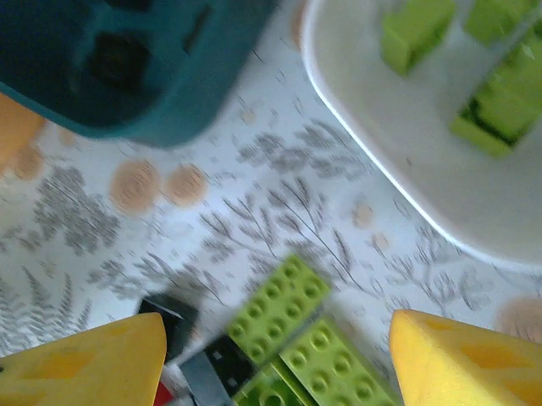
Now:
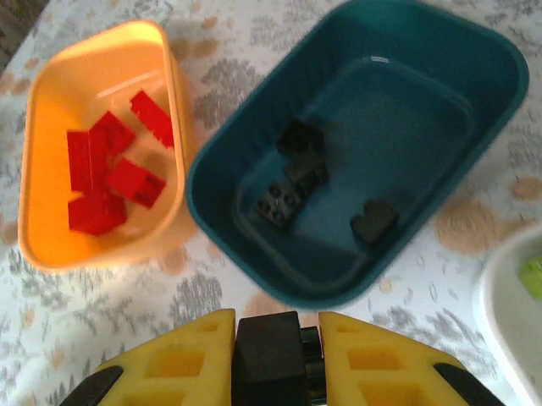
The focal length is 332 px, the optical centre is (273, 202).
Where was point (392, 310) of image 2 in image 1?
[259, 141]
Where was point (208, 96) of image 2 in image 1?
out of view
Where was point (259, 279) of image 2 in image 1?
[66, 122]
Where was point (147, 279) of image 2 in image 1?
[6, 193]
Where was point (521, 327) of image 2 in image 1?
[392, 113]
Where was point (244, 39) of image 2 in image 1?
out of view
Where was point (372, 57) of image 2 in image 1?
out of view
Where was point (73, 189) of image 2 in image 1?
out of view
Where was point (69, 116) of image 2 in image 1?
out of view
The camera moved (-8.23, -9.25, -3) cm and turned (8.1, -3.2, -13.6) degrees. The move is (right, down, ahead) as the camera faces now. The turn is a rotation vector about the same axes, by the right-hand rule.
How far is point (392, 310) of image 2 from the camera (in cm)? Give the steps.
In image 1: (259, 141)
Lens distortion: small
With the camera's turn undone = (259, 141) rotated by (-8.1, 3.2, 13.6) degrees = (286, 189)
Parallax in y = 189 - 310 = -121 px
Pixels from centre = 189 - 202 = -13 px
Depth = (focal length · move down - pixels from centre · move ahead) / parallax = (332 · (-9.25) - (-13) · (-3)) / (-121) = (-3071 - 39) / (-121) = -3110 / (-121) = 25.7 cm
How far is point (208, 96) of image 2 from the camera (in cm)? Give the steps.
In image 1: out of view, so can't triangulate
Depth by eye ≈ 36.5 cm
